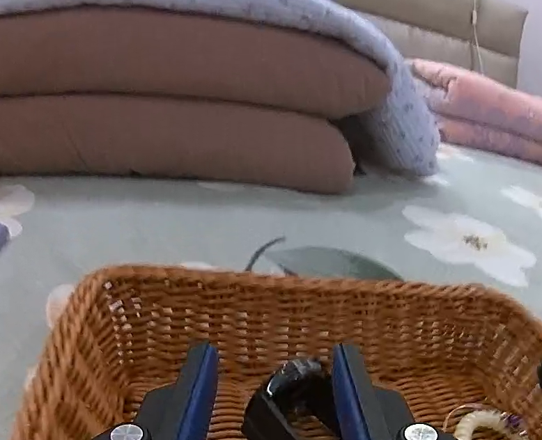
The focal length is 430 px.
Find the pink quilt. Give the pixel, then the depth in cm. (509, 112), 112 cm
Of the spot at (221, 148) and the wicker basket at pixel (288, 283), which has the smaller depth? the wicker basket at pixel (288, 283)
